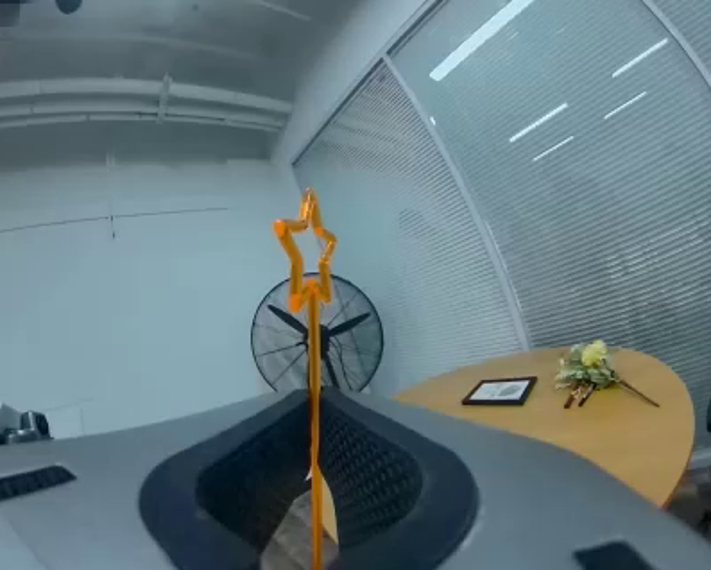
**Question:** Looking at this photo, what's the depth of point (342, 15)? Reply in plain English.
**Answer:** In this image, the depth of point (342, 15) is roughly 129.7 cm.

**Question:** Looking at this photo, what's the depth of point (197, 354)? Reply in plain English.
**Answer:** In this image, the depth of point (197, 354) is roughly 145.4 cm.

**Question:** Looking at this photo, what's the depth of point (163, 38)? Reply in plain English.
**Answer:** In this image, the depth of point (163, 38) is roughly 114.2 cm.

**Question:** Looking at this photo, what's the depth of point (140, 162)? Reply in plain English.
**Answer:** In this image, the depth of point (140, 162) is roughly 145.9 cm.

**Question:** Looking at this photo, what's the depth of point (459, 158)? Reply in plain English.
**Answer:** In this image, the depth of point (459, 158) is roughly 115.9 cm.

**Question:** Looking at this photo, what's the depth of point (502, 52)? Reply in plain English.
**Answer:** In this image, the depth of point (502, 52) is roughly 87.0 cm.

